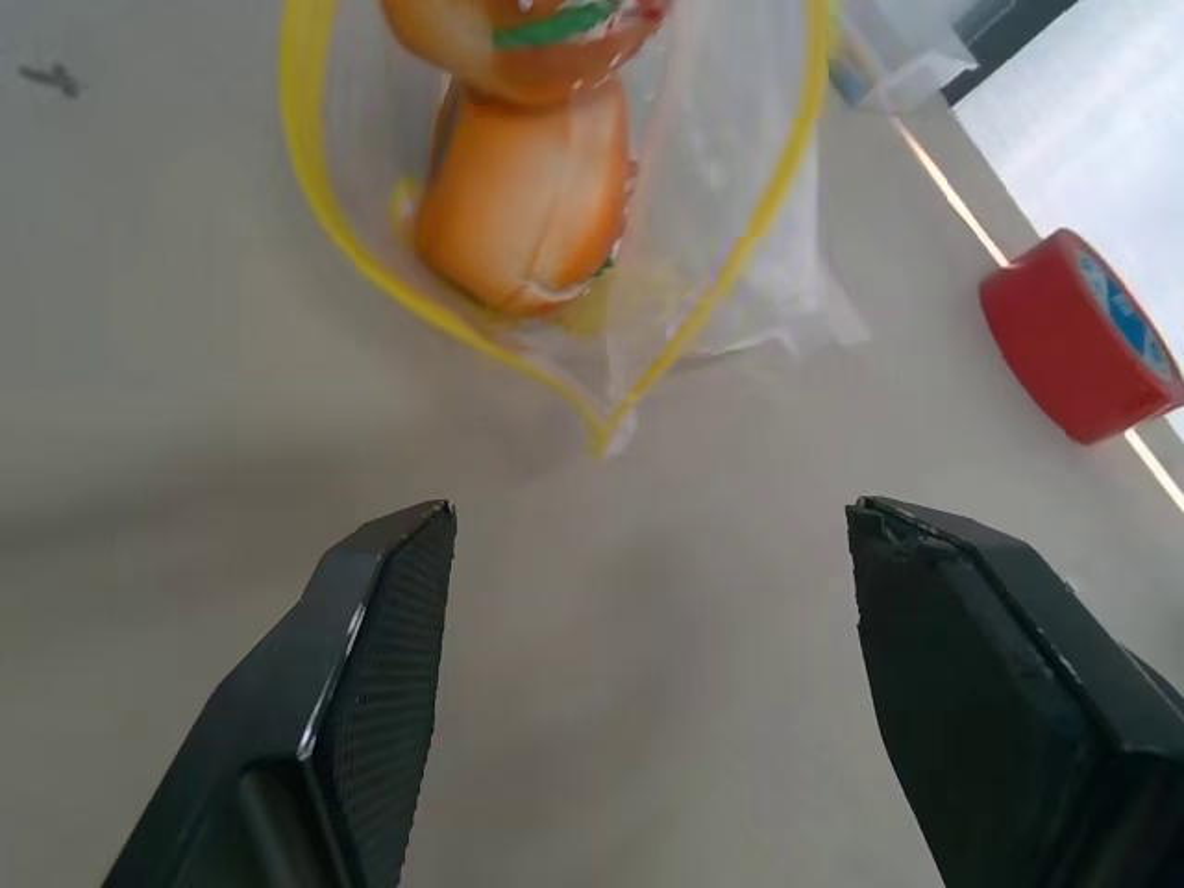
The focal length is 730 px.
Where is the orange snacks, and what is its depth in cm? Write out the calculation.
Location: (524, 195)
Edge pixels: (417, 202), (630, 194)
Span in the image = sqrt((630 - 417)^2 + (202 - 194)^2) = 213 px
Real span ≈ 4.4 cm
Distance = focal length * real span / span in the image = 730 * 4.4 / 213 = 15.1 cm
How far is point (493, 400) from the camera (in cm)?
15.4
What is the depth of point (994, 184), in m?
0.540
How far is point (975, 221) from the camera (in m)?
0.466
